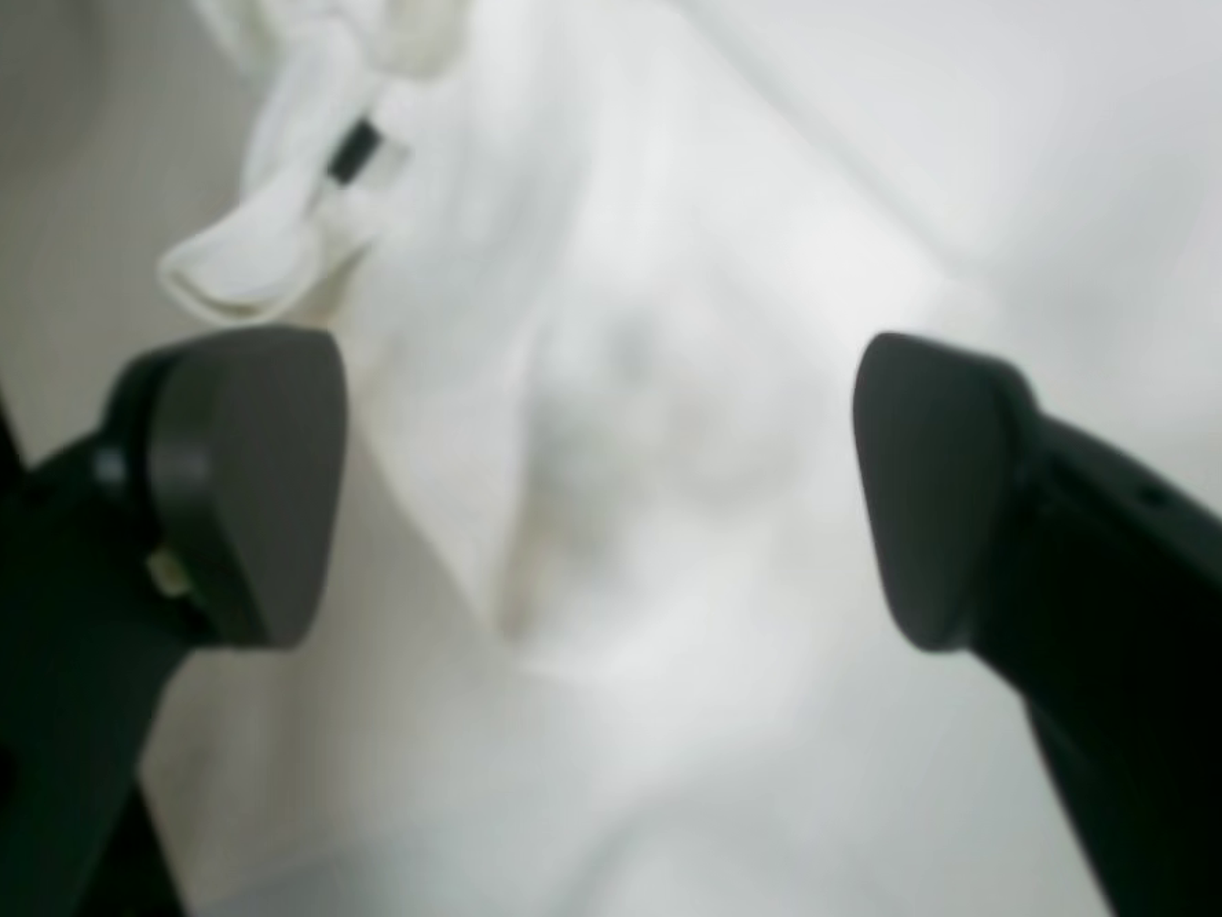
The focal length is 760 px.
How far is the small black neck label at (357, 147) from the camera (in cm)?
32.2
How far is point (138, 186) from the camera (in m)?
0.366
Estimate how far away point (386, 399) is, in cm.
28.9
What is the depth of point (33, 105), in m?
0.406
